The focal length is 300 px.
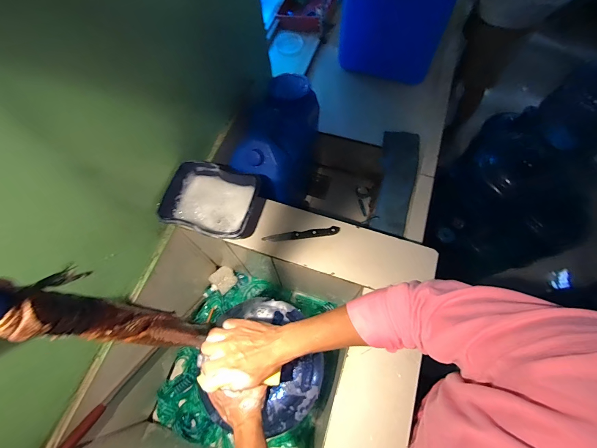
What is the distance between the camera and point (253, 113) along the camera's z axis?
3.203 ft

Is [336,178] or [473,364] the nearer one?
[473,364]

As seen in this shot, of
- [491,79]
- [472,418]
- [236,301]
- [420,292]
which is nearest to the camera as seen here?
[472,418]

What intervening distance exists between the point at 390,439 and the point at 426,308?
336 mm

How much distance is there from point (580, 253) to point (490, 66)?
1.14 m

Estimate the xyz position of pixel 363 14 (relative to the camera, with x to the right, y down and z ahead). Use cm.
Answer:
(21.3, -68.4, 96.5)

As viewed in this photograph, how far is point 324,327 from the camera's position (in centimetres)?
44.3

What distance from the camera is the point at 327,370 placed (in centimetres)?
91.7

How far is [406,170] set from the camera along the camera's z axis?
943mm

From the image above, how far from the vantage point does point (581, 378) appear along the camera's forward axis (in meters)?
0.19

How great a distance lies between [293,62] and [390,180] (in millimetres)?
618

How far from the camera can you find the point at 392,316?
407 mm

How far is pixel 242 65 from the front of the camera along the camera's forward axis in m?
0.91

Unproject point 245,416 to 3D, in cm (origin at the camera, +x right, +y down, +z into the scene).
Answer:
(-8.8, 32.1, 49.2)

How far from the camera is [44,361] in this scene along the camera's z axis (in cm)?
60.3

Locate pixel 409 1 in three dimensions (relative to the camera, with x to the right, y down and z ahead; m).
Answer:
(0.333, -0.667, 0.884)

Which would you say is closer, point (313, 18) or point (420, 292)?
point (420, 292)

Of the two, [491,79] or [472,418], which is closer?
[472,418]

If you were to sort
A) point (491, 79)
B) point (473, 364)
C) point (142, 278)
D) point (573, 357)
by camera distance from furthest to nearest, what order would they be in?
point (491, 79), point (142, 278), point (473, 364), point (573, 357)

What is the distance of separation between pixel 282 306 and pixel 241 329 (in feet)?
0.58

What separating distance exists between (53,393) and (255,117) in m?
0.87

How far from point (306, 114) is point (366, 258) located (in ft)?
1.43

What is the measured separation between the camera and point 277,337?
45.7 cm
